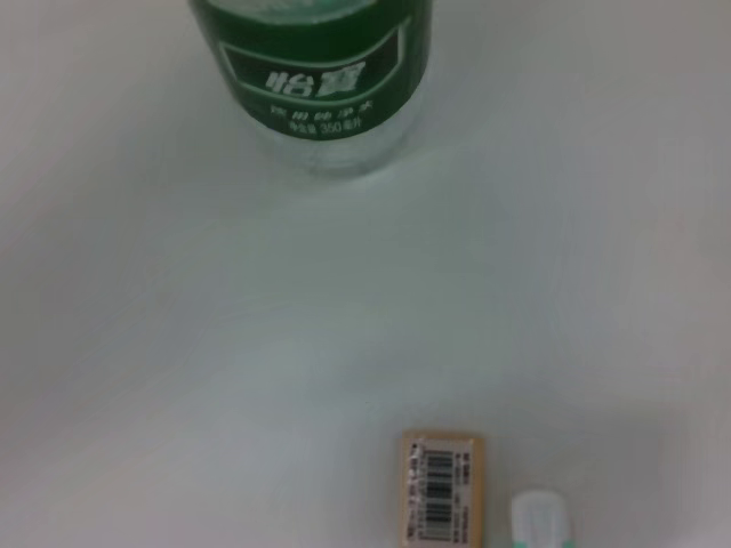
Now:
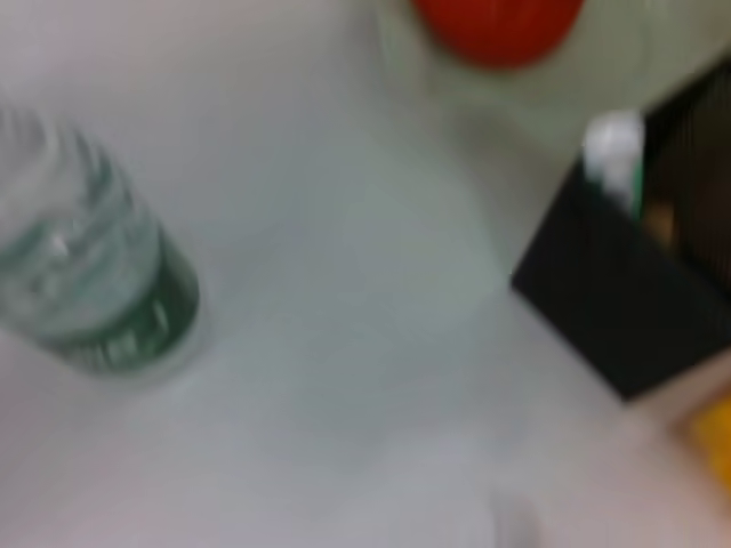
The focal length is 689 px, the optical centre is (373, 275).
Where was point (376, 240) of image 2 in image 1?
[660, 43]
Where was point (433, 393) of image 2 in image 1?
[710, 261]
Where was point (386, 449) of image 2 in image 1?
[631, 319]
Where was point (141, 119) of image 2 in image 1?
out of view
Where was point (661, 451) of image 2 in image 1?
out of view
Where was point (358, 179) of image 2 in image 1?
out of view
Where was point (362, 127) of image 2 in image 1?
out of view
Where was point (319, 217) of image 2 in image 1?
out of view
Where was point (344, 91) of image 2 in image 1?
out of view
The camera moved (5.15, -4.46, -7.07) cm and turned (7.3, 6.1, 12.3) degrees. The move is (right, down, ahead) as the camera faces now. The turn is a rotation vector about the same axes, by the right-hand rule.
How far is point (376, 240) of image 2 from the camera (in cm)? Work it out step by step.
Same point in image 1: (660, 43)
Lens distortion: small
Without the rotation = (660, 43) rotated by (-7.3, -6.1, -12.3) degrees = (527, 99)
Disparity in x = 527 - 376 = 151 px
Pixels from centre = 527 - 373 = 154 px
Depth = (focal length × move right - pixels from centre × move ahead) / disparity = (689 × 5.15 - 154 × (-7.07)) / 151 = (3548.35 - (-1088.78)) / 151 = 4637.13 / 151 = 30.7 cm
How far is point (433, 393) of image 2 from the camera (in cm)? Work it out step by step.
Same point in image 1: (710, 261)
Lens distortion: small
Without the rotation = (710, 261) rotated by (-7.3, -6.1, -12.3) degrees = (623, 286)
Disparity in x = 623 - 433 = 190 px
Pixels from centre = 623 - 373 = 250 px
Depth = (focal length × move right - pixels from centre × move ahead) / disparity = (689 × 5.15 - 250 × (-7.07)) / 190 = (3548.35 - (-1767.5)) / 190 = 5315.85 / 190 = 28.0 cm
